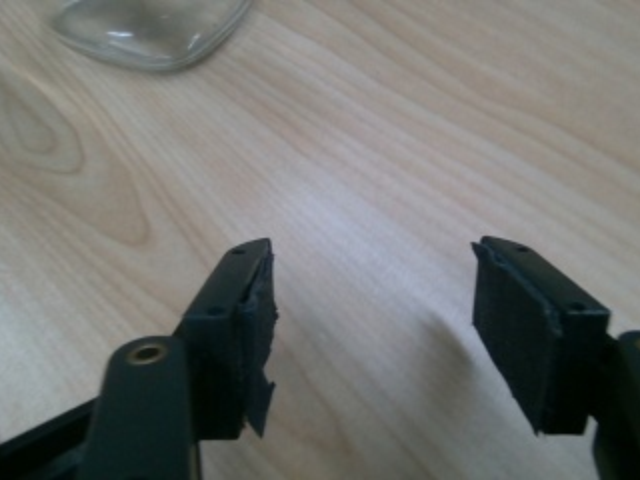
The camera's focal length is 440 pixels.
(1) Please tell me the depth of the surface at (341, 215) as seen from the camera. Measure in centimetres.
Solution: 14cm from the camera.
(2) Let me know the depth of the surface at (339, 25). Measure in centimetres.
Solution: Roughly 18cm.
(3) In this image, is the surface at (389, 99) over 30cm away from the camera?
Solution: No.
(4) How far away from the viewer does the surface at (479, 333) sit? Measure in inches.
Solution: The depth is 4in.
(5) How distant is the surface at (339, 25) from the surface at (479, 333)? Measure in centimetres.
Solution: Estimated: 14cm.
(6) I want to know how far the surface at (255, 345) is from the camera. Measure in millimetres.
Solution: Around 75mm.
